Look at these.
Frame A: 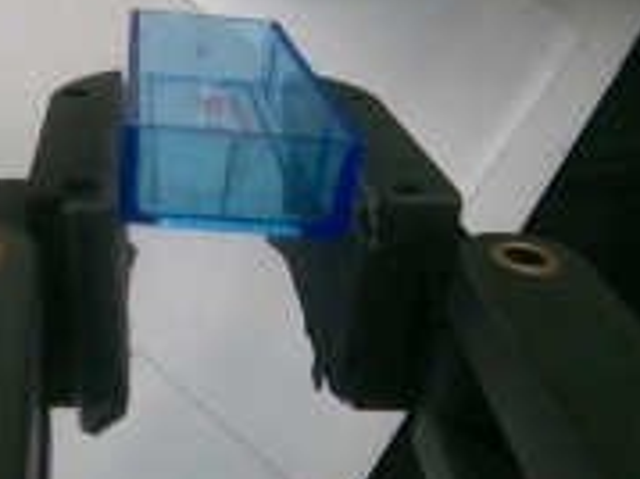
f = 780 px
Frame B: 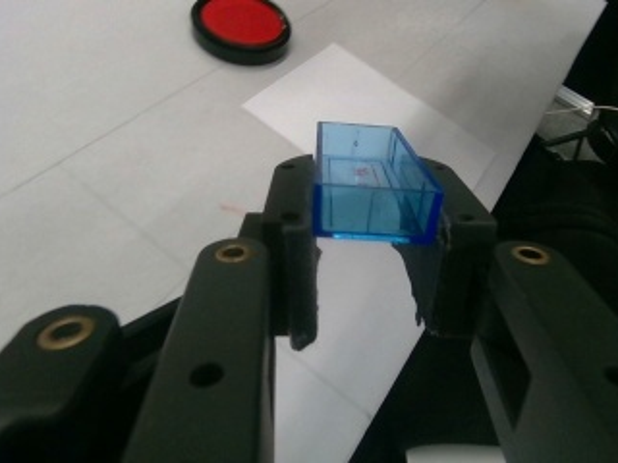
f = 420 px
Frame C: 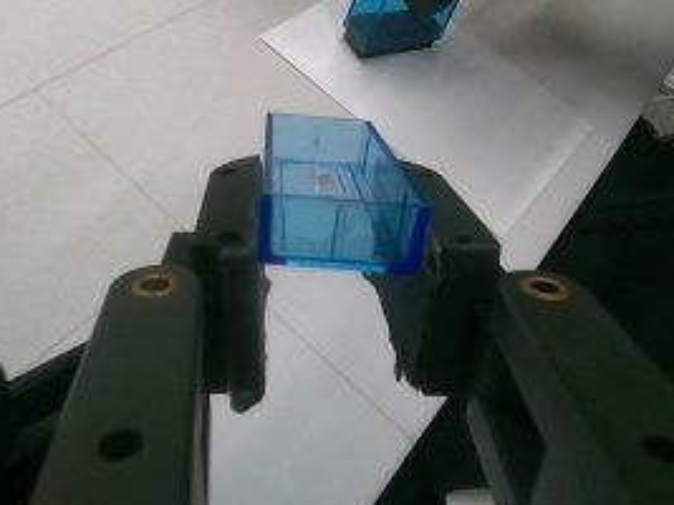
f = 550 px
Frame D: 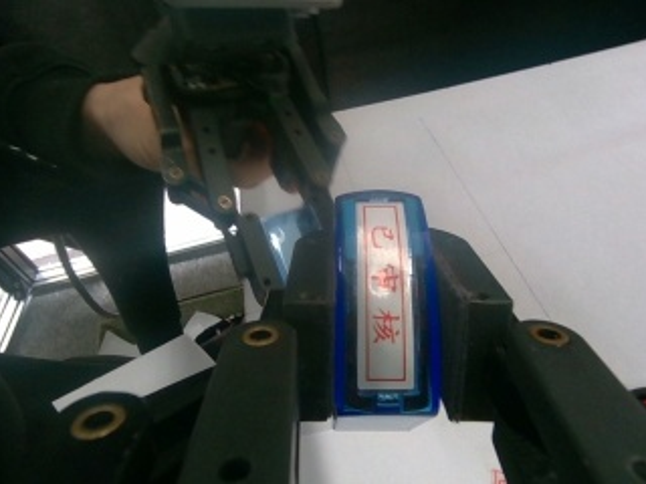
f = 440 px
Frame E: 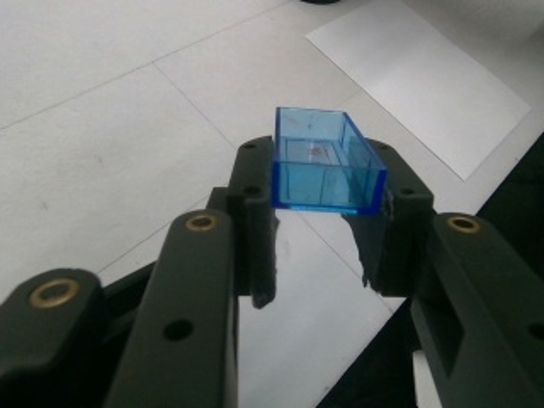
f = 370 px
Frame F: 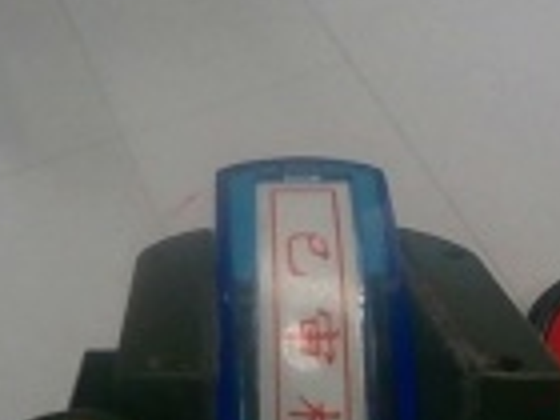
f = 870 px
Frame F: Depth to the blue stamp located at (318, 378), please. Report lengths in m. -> around 0.087 m
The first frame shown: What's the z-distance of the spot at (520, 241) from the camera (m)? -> around 0.091 m
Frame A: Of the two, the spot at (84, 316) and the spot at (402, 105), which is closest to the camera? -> the spot at (84, 316)
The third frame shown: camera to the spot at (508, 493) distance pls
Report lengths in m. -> around 0.078 m
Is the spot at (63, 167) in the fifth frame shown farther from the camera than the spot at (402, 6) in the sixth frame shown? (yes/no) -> no
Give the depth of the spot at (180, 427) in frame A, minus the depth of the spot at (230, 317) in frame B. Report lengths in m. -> 0.120 m
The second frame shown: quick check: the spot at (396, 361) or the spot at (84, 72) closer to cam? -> the spot at (396, 361)
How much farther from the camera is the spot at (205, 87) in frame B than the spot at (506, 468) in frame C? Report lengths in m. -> 0.190 m
